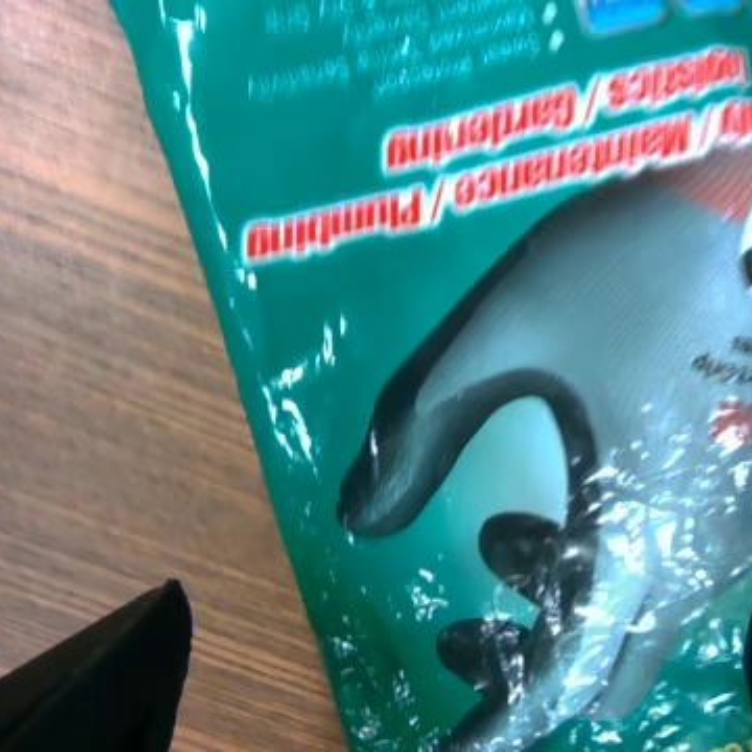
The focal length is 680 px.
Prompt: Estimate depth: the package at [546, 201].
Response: Close to 0.121 metres.

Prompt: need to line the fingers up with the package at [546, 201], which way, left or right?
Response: Right, as far as I can tell.

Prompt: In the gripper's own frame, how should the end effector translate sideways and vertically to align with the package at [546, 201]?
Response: Move the gripper 0.014 metres right and 0.049 metres up.

